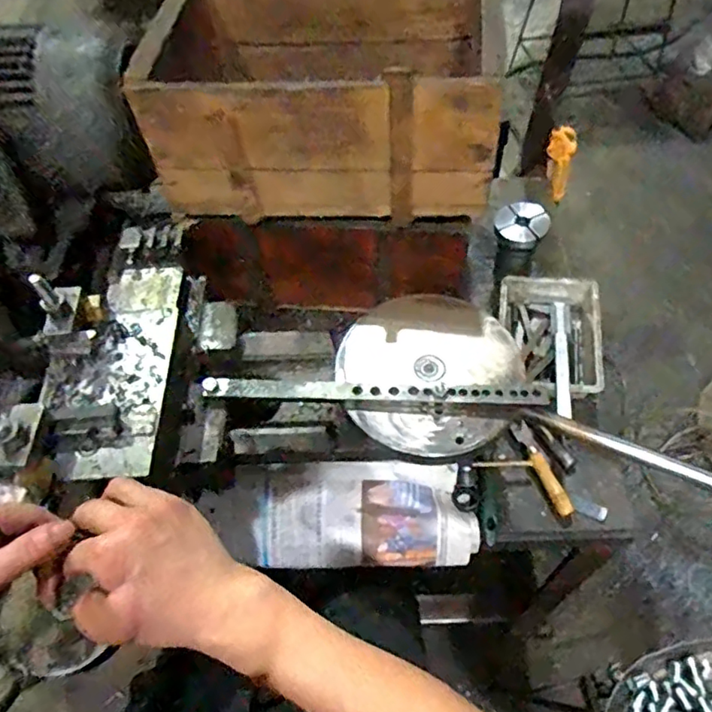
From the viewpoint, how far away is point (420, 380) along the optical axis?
1.926 ft

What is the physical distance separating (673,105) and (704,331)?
0.95 meters

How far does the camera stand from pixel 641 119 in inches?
84.05

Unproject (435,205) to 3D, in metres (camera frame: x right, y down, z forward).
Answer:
(0.089, -0.165, 0.652)

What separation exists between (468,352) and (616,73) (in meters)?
2.10

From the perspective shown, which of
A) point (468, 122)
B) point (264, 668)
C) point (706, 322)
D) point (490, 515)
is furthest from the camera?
point (706, 322)

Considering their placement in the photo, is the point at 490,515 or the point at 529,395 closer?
the point at 529,395

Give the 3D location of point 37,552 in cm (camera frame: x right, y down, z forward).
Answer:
(-19.5, 12.0, 35.6)

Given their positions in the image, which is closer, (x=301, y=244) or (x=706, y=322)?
(x=301, y=244)

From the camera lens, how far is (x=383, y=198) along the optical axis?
0.66 m

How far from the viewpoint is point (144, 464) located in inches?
19.62

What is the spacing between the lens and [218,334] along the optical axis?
2.116 ft

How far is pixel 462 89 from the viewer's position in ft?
1.80

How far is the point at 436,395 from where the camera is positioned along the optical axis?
0.56 m

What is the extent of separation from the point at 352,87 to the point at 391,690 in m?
0.50

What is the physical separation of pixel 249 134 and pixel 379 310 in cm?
22.3

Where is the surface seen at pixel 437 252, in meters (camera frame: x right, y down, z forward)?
(0.100, -0.127, 0.721)

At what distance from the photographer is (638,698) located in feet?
1.88

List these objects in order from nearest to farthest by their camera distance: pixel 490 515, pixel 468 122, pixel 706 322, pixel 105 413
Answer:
pixel 105 413, pixel 468 122, pixel 490 515, pixel 706 322

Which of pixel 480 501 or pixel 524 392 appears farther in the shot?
pixel 480 501

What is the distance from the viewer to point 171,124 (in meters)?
0.63

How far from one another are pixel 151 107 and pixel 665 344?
158.1 centimetres

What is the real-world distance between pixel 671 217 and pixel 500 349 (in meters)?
1.64
